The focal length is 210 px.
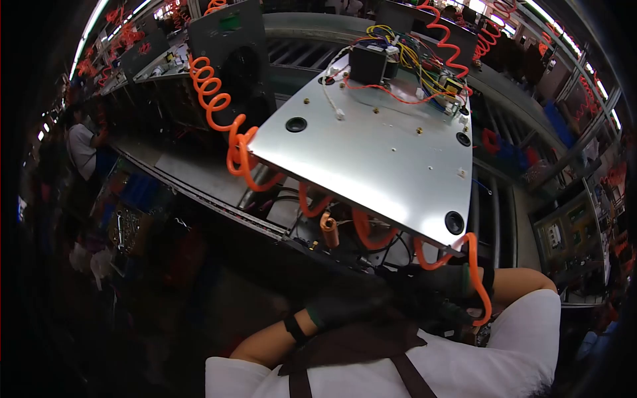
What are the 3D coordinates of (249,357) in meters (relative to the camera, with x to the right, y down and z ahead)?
(-0.144, 0.282, 0.259)

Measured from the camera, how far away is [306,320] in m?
0.328

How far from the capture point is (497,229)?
0.694 metres

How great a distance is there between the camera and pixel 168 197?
0.649 meters

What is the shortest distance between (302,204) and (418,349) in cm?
24.8

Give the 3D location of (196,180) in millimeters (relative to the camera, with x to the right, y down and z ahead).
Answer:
(-556, -75, 714)

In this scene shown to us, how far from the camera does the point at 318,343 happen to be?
10.29 inches

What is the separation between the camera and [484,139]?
32.41 inches

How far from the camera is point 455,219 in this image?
21.3 cm

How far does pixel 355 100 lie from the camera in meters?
0.296

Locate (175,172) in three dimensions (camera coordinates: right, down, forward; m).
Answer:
(-0.680, -0.117, 0.703)

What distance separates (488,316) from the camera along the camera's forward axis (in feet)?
0.531

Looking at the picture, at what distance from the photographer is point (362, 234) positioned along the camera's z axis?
228mm
